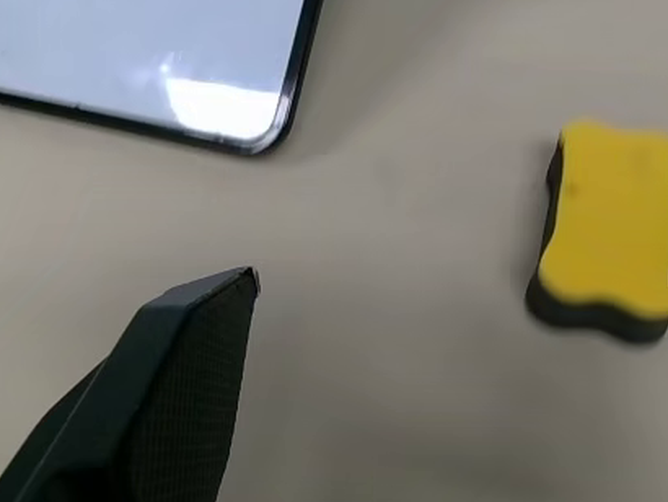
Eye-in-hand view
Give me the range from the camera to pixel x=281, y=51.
approximately 8.1 inches
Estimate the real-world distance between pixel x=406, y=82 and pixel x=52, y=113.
approximately 4.9 inches
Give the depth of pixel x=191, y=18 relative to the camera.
approximately 8.4 inches
